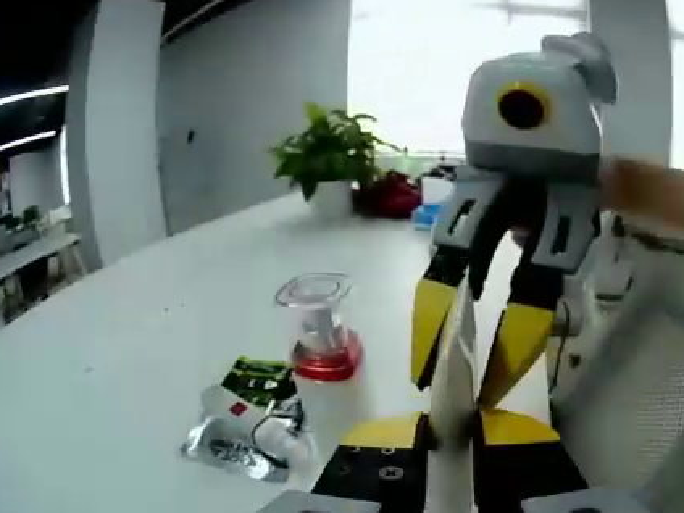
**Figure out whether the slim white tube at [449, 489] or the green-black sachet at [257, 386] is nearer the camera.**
slim white tube

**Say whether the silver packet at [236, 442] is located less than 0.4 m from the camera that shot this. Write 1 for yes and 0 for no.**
1

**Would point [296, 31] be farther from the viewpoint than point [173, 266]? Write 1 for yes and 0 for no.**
1

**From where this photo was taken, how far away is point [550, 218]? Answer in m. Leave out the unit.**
0.145

